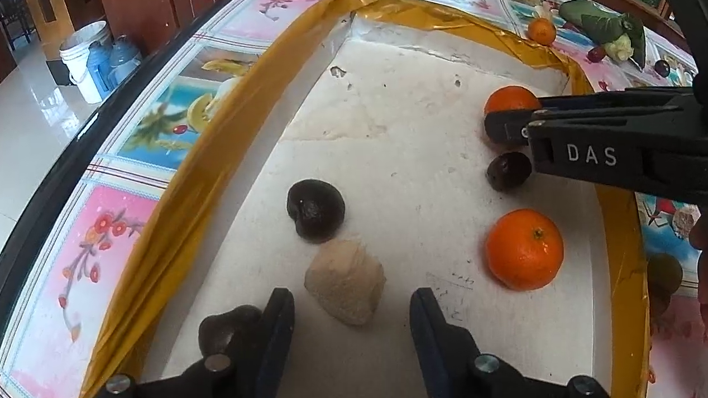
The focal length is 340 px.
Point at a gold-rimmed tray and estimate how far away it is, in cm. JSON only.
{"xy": [222, 137], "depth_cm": 12.9}
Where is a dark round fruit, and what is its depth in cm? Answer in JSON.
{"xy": [315, 210], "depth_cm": 13.6}
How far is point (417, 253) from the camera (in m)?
0.148
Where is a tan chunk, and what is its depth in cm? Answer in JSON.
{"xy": [345, 282], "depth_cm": 11.5}
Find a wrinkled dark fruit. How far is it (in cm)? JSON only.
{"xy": [225, 327], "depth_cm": 10.4}
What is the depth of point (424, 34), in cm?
22.4
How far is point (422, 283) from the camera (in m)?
0.140
